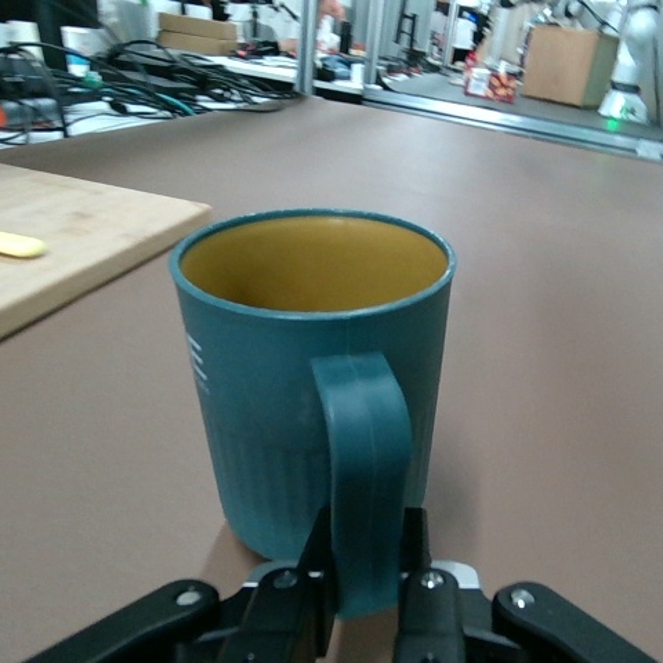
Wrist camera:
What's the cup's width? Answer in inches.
2.7 inches
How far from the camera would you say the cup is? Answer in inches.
4.8 inches
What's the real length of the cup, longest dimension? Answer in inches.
4.4 inches
